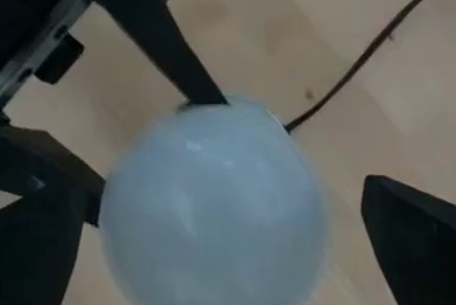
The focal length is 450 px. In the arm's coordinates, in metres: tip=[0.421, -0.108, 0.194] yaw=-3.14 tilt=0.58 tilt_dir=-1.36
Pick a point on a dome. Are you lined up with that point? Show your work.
Dome: pixel (212, 212)
Spot straight below the gripper: (225, 188)
Offset right in the image ≈ -0.003 m
Offset up in the image ≈ -0.006 m
Image right, in the arm's axes = (cos(yaw), sin(yaw)) = (cos(-3.14), sin(-3.14)) = (-1.000, -0.002)
Image up, in the arm's axes = (-sin(yaw), cos(yaw)) = (0.002, -1.000)
Move = offset right × image right + offset up × image up = -0.003 × (-1.000, -0.002) + (-0.006) × (0.002, -1.000) = (0.003, 0.006) m
Goal = tip + move = (0.421, -0.108) + (0.003, 0.006) = (0.424, -0.102) m
Distance to move = √(0.003² + 0.006²) = 0.007 m
Lined up (within 0.02 m)? 0.007 < 0.02, so yes
